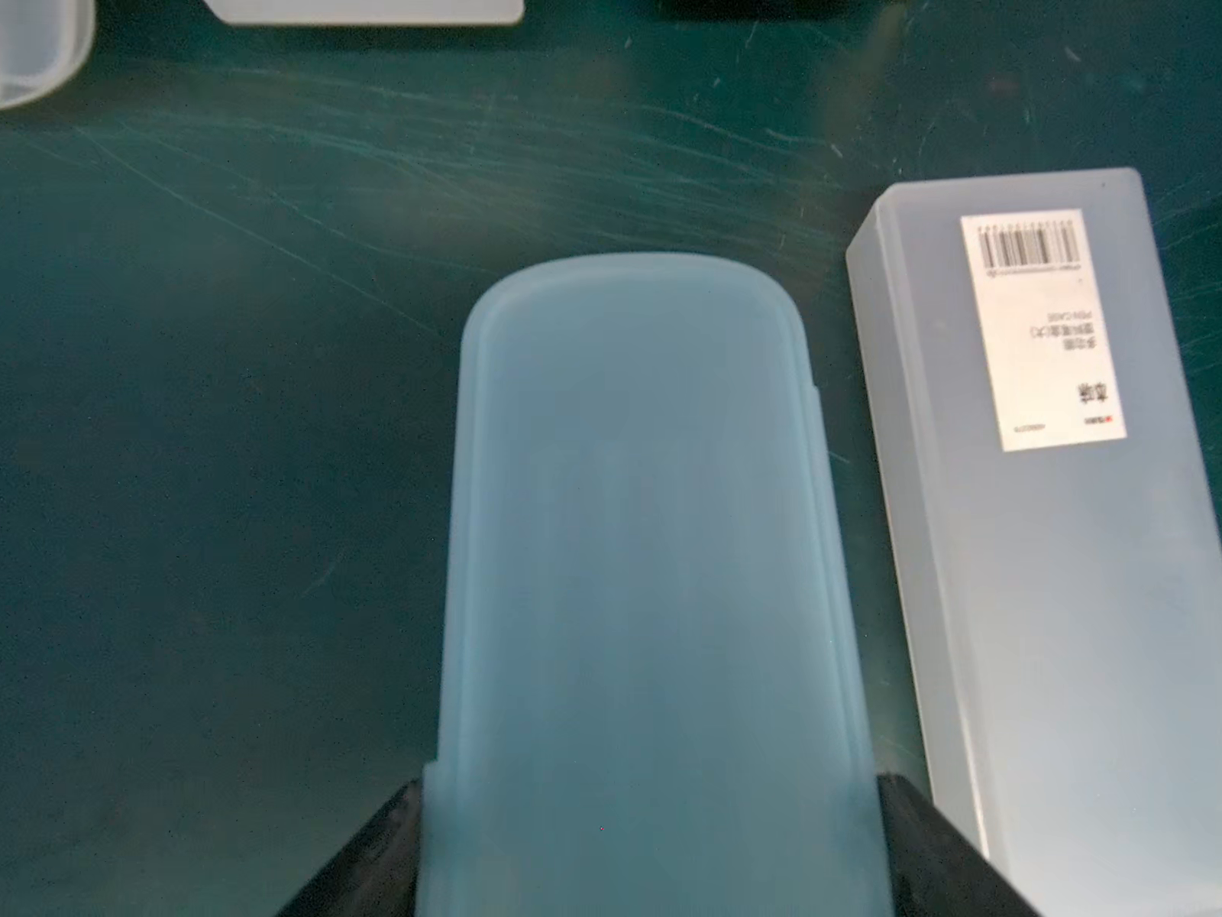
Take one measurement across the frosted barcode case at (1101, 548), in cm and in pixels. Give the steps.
Actual size ≈ 7.6 cm
Opposite edges: (902, 592), (1215, 523)
Size in the image = √((1215 − 902)² + (592 − 523)²) = 321 px
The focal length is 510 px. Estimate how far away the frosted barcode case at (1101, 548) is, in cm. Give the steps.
Depth = focal length × actual size ÷ size in the image = 510 × 7.6 ÷ 321 = 12.1 cm
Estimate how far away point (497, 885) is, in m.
0.076
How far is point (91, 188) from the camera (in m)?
0.132
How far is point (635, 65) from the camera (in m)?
0.147
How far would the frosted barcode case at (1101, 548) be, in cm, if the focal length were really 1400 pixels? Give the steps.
Depth = focal length × actual size ÷ size in the image = 1400 × 7.6 ÷ 321 = 33.1 cm
